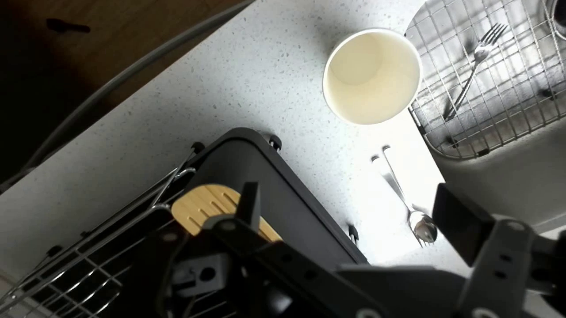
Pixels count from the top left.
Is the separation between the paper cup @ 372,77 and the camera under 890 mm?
Yes.
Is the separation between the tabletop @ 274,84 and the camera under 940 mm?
Yes.
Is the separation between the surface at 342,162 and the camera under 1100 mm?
Yes.
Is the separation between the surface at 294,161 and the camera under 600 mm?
Yes.
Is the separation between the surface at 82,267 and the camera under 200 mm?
No.
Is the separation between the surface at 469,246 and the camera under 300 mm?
Yes.
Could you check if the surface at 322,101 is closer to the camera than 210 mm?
No.
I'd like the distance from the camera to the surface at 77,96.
1325 mm.
